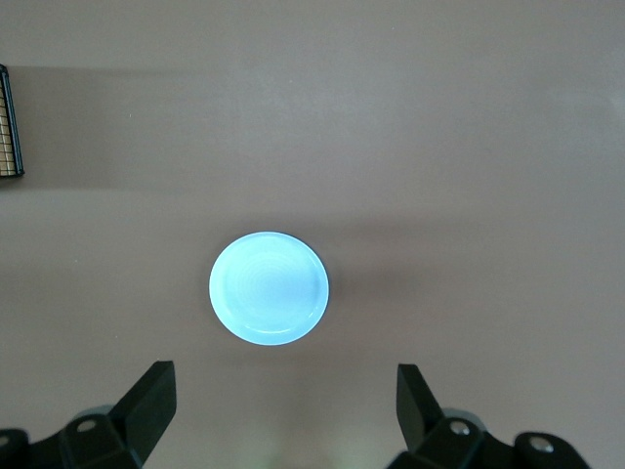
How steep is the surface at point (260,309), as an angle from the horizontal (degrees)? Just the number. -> 1
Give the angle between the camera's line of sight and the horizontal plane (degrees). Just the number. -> 79
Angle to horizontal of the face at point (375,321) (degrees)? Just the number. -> 0
